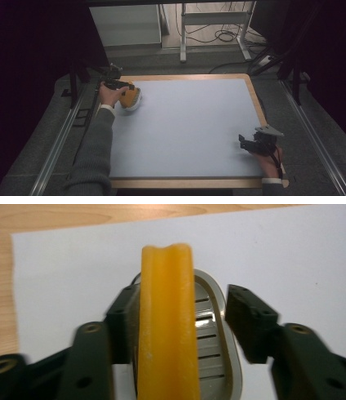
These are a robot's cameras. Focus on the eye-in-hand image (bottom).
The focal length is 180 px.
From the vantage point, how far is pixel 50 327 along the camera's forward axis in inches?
6.83

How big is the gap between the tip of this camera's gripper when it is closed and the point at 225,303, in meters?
0.057

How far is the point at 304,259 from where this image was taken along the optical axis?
0.249 metres

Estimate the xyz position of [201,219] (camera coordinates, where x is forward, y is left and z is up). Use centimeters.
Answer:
(23.6, -3.7, 11.0)

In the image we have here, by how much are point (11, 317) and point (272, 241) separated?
323mm

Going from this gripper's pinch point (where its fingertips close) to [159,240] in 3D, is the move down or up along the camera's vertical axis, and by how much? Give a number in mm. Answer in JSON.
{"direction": "up", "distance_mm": 72}

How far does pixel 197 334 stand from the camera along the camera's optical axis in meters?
0.152

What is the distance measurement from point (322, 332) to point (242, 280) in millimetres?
120

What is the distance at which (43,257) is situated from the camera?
0.627ft

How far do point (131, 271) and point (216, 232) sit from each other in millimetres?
125

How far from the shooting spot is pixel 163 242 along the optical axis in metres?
0.218

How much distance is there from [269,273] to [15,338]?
0.295 meters

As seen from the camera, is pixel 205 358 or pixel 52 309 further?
pixel 52 309

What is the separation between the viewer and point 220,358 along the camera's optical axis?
14.5cm

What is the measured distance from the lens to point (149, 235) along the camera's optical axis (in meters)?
0.218

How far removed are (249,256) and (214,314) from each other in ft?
0.411

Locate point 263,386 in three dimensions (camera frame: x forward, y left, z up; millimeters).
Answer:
(189, -97, -91)

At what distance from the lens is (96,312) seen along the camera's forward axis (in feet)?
0.605

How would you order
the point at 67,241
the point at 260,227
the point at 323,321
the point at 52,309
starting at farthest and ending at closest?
the point at 260,227 > the point at 323,321 > the point at 67,241 > the point at 52,309

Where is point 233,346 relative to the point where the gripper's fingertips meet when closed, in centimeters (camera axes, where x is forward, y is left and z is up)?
(3.2, -4.3, -4.0)

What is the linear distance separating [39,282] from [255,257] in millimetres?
256

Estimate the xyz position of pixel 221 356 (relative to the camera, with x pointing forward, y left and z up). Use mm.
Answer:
(145, -40, -45)

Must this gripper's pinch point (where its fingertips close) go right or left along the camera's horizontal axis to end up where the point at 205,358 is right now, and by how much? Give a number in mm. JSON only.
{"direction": "right", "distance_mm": 23}

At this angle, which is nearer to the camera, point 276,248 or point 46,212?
point 46,212

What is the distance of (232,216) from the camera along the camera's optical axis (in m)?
0.247

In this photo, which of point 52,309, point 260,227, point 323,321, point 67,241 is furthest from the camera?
point 260,227
